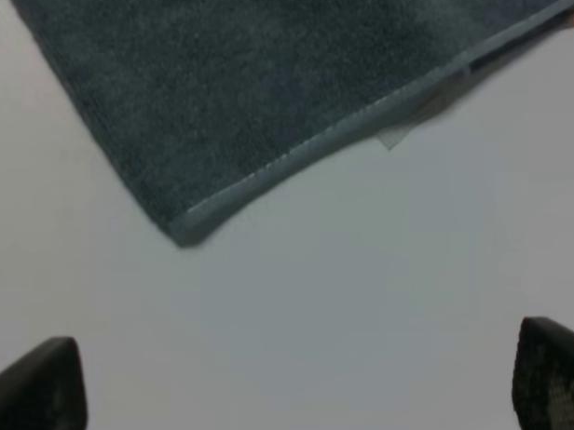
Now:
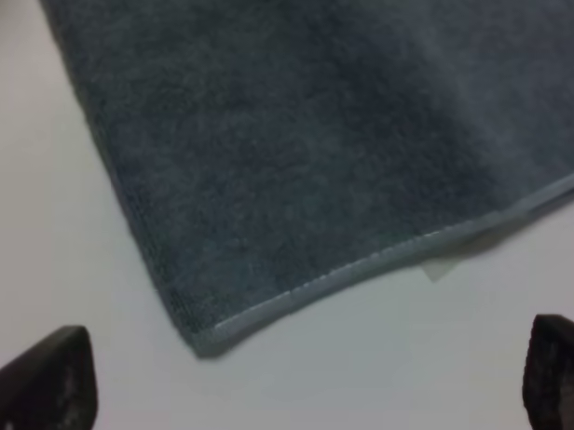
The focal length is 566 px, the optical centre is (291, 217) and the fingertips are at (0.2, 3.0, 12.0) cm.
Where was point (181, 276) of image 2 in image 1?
[147, 170]
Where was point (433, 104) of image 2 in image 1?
out of view
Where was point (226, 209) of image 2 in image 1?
[181, 104]
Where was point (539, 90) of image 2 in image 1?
out of view
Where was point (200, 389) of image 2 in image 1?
[184, 274]
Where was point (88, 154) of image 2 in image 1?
[40, 68]
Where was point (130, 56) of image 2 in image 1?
out of view
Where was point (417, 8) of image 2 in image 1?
out of view
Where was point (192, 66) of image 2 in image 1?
out of view
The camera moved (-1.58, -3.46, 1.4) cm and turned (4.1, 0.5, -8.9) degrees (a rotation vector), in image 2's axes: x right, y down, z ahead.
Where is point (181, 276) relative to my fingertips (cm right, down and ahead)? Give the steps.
Match in image 1: (147, 170)
Lens distortion: small
Corrected for the turn = (147, 170) rotated by (-4.1, -0.5, 8.9) degrees = (148, 188)
Disparity in y = 188 − 276 = -88 px
Pixels from centre = 188 − 217 = -29 px
Depth = (focal length × move down − pixels from centre × move ahead) / disparity = (566 × (-3.46) − (-29) × 1.4) / (-88) = (-1958.36 − (-40.6)) / (-88) = -1917.76 / (-88) = 21.8 cm
Right of the camera = (x − centre x) × depth / focal length = (181 − 291) × 21.8 / 566 = -4.2 cm
Down from the camera = (y − centre y) × depth / focal length = (276 − 217) × 21.8 / 566 = 2.3 cm
From the fingertips = (right, down, depth) − fingertips = (-4.2, 2.3, 21.8) − (0.2, 3.0, 12.0) = (-4.4, -0.7, 9.8) cm
Between the fingers? no
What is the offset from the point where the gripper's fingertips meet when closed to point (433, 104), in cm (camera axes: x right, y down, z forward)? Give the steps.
Match in image 1: out of view, so can't triangulate
Estimated depth ≈ 24.6 cm
Right of the camera = (x − centre x) × depth / focal length = (433 − 291) × 24.6 / 566 = 6.2 cm
Down from the camera = (y − centre y) × depth / focal length = (104 − 217) × 24.6 / 566 = -4.9 cm
From the fingertips = (right, down, depth) − fingertips = (6.2, -4.9, 24.6) − (0.2, 3.0, 12.0) = (6.0, -7.9, 12.6) cm
Between the fingers? no
